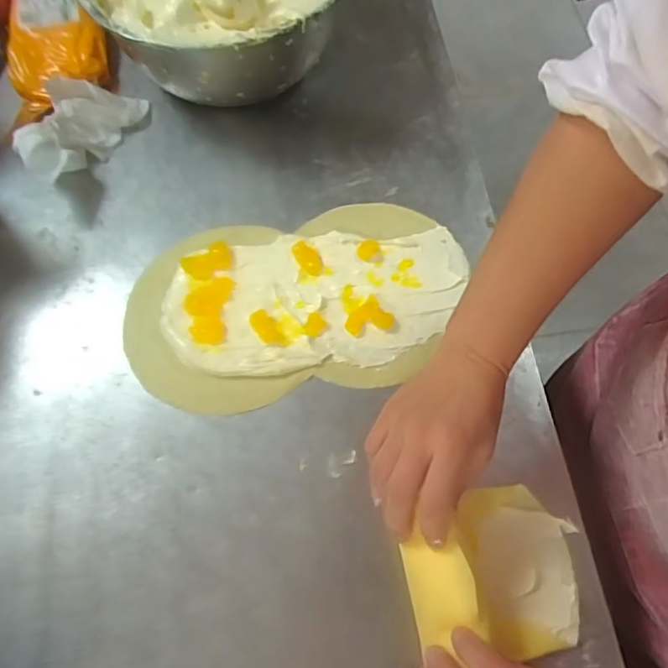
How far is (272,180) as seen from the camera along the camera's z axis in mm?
540

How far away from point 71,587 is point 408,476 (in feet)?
0.83

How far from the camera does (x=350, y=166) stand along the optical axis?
0.55 metres

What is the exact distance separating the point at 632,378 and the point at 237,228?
0.36m

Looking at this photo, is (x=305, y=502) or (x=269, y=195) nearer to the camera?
(x=305, y=502)

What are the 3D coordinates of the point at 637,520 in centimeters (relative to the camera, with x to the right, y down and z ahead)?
(24.3, 14.9, 44.1)

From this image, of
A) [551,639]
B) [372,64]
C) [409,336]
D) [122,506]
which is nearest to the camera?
[551,639]

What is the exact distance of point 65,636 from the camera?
0.38m

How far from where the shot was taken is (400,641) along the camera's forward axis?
375 mm

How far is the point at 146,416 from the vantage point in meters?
0.45

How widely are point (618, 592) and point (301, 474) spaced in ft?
0.97

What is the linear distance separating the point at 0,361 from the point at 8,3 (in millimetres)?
396

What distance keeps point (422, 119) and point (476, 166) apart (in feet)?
0.26

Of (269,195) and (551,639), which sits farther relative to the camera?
(269,195)

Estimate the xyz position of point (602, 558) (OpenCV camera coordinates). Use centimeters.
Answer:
(24.3, 20.3, 49.9)

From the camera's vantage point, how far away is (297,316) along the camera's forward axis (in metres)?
0.47

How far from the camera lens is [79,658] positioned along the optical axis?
37.6 cm

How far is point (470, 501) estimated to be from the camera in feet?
1.34

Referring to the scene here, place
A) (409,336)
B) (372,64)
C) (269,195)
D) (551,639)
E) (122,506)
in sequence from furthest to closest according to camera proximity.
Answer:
(372,64)
(269,195)
(409,336)
(122,506)
(551,639)

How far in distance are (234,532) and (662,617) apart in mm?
331

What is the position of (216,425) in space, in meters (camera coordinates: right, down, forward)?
(-0.094, 0.073, 0.441)

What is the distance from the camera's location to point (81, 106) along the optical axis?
527 millimetres
